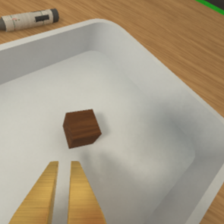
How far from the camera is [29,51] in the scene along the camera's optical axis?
153 millimetres

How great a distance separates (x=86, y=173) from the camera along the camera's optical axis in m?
0.139

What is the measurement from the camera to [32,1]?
0.840 feet

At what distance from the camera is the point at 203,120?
203mm

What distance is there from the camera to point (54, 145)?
14.0 centimetres

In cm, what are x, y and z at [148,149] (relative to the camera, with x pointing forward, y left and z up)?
(18.6, -3.7, -4.7)

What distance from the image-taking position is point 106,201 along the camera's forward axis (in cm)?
13.3

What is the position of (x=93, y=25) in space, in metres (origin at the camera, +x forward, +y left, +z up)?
(0.207, 0.031, 0.109)

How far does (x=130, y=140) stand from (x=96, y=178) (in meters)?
0.063

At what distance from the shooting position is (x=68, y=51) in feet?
0.668

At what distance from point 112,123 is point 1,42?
0.188 m

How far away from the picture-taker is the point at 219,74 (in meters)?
0.347

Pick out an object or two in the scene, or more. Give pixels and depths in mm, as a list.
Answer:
- cube (80, 128): 132 mm
- marker (24, 20): 204 mm
